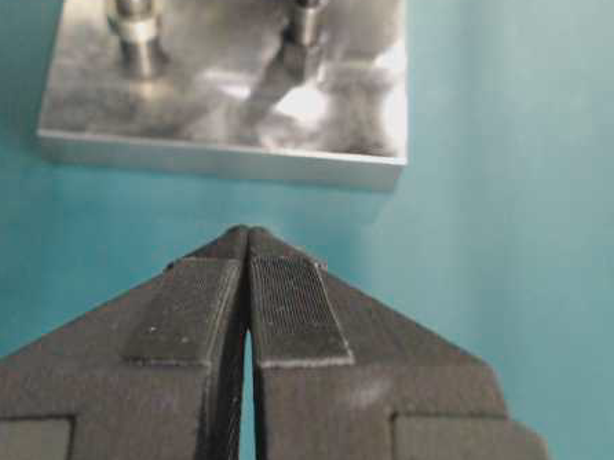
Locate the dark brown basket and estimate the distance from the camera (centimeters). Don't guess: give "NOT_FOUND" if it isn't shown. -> NOT_FOUND
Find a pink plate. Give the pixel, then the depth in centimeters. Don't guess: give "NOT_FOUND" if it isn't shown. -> NOT_FOUND
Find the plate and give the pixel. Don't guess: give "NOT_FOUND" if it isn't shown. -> (222, 148)
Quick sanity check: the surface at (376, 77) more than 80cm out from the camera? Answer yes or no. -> no
